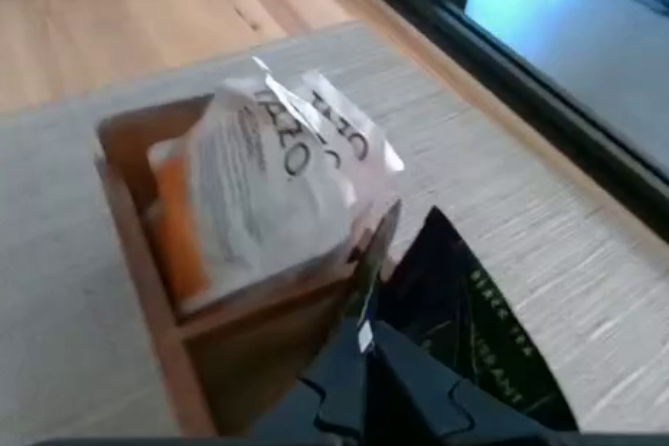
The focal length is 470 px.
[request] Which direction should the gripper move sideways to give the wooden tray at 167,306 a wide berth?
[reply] Right.
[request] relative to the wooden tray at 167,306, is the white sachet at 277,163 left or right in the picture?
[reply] Right.
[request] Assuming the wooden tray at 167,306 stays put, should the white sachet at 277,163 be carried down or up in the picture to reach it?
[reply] Down.
